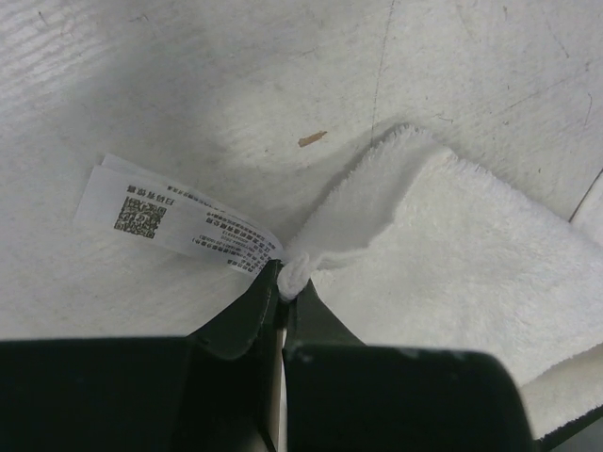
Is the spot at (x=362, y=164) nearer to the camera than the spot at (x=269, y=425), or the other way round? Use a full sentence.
When the spot at (x=269, y=425) and the spot at (x=362, y=164) are compared by distance to the camera, the closer is the spot at (x=269, y=425).
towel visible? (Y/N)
Y
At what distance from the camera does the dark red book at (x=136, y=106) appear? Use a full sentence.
I can't answer that: there isn't a dark red book in the photo.
